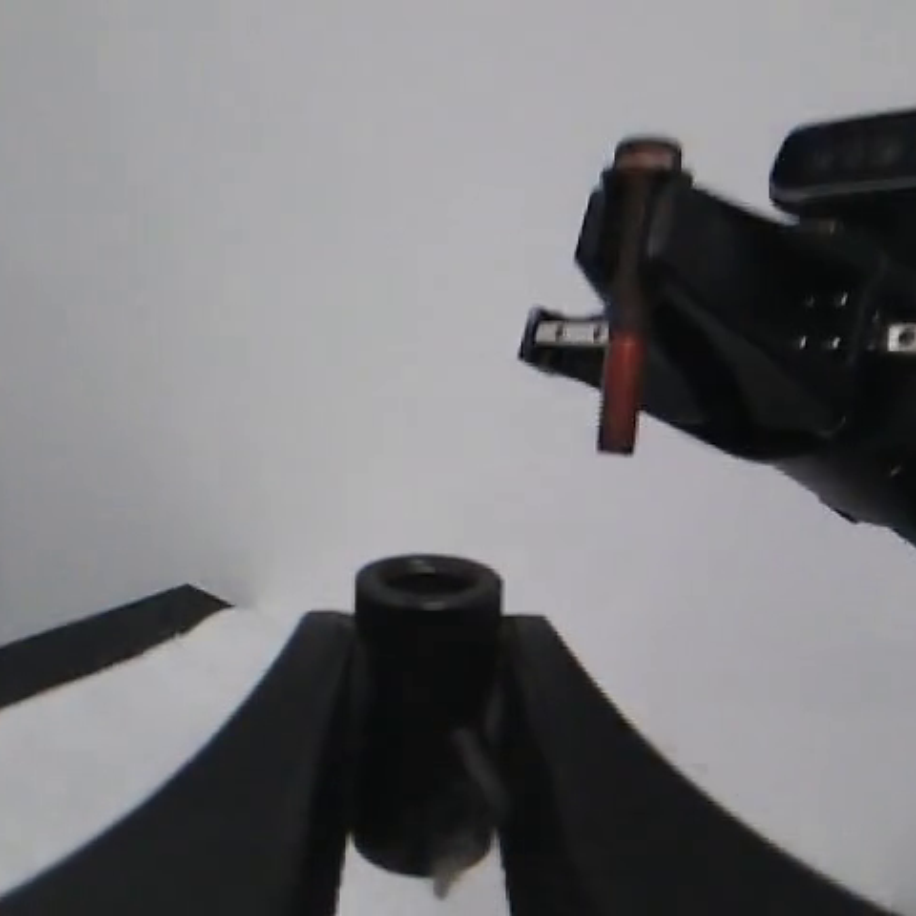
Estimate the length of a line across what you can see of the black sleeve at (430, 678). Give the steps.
Real span ~ 3.8 cm
Opposite edges: (429, 878), (432, 556)
Span in pixels = sqrt((432 - 429)**2 + (878 - 556)**2) = 322 px
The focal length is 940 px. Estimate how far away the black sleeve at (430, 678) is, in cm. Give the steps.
Depth = focal length * real span / span in pixels = 940 * 3.8 / 322 = 11.1 cm
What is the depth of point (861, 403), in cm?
25.3
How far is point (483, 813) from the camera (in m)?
0.11
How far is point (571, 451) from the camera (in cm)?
68.9
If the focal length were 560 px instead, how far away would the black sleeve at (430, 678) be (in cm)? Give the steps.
Depth = focal length * real span / span in pixels = 560 * 3.8 / 322 = 6.6 cm
